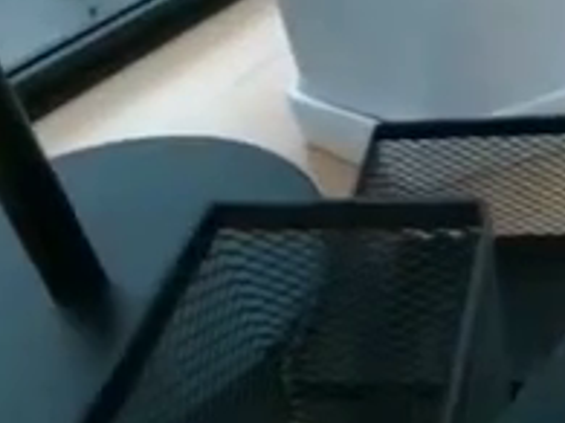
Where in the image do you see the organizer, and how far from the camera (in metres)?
[479,227], 0.157 metres

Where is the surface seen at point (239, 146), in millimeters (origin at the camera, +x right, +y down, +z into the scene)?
(-13, -22, 337)

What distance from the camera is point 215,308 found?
0.171m

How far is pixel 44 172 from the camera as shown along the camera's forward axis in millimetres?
275

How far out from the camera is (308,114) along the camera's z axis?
35.9 cm

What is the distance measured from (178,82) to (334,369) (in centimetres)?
27.7

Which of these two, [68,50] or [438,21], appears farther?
[68,50]

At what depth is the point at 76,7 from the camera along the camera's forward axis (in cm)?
290.8

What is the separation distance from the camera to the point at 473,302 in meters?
0.140

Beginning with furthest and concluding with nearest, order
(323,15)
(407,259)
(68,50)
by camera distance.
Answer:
(68,50) > (323,15) > (407,259)

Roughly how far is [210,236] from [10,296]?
14.3 cm

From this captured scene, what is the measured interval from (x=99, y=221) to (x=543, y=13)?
0.512ft

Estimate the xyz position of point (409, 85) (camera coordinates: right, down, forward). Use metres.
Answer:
(0.043, -0.043, 0.318)

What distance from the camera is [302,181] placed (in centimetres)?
31.2

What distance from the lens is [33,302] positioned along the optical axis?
29.2 cm

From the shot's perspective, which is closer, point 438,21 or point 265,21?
point 438,21

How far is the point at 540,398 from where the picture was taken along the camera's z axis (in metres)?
0.082

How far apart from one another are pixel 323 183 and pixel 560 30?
10.5 centimetres
